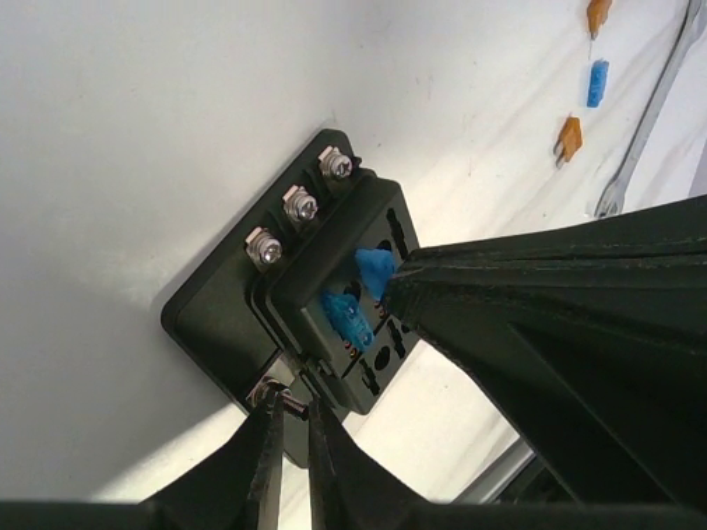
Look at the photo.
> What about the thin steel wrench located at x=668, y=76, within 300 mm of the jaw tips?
no
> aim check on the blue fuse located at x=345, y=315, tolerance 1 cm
no
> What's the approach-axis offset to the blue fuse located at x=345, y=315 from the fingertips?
0.010 m
